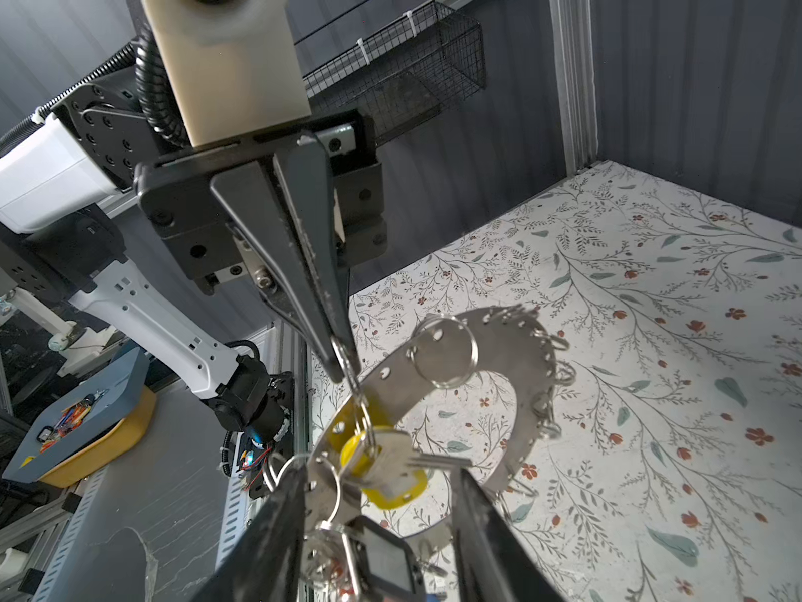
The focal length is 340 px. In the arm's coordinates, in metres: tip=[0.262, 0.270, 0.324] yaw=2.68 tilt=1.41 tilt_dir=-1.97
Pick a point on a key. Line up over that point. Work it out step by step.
Key: at (385, 467)
Where the gripper would land: below the picture
Gap right in the picture ~ -0.001 m
Gap up in the picture ~ 0.012 m
Picture right, in the arm's axes = (cos(yaw), sin(yaw)) = (cos(2.68), sin(2.68)) = (-0.895, 0.445)
Picture up, in the arm's axes = (-sin(yaw), cos(yaw)) = (-0.445, -0.895)
Move = gap right * picture right + gap up * picture up = -0.001 * (-0.895, 0.445) + 0.012 * (-0.445, -0.895) = (-0.004, -0.011) m
Target = tip + move = (0.262, 0.270) + (-0.004, -0.011) = (0.258, 0.259) m
Distance to move = sqrt((-0.004)**2 + (-0.011)**2) = 0.012 m
Lined up already (within 0.02 m)? 0.012 < 0.02, so yes
